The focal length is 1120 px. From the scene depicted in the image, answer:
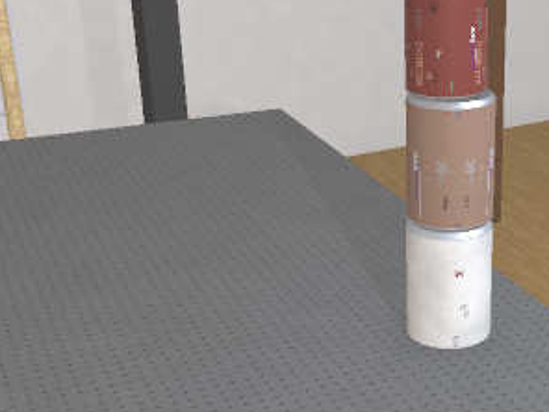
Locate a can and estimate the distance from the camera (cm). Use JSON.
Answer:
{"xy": [449, 162], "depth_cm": 89.7}

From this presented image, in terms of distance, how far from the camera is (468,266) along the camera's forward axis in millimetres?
928

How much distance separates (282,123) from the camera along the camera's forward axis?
1655mm

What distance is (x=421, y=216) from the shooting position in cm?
92.5

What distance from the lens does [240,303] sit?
107.7 centimetres

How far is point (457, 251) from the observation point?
0.921m

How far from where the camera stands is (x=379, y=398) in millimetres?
890
